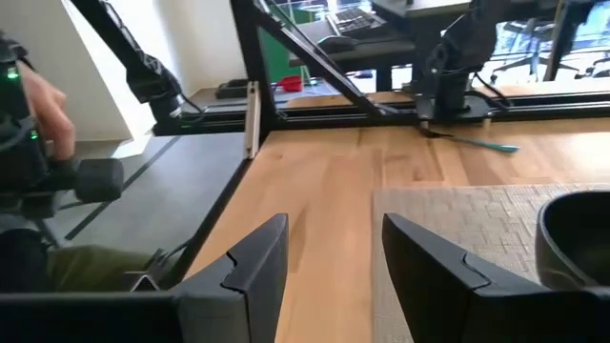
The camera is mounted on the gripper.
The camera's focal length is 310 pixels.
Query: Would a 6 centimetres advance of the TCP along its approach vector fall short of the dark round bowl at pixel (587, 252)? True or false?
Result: True
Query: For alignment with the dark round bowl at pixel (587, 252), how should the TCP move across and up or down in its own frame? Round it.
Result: 22 centimetres right, 9 centimetres down
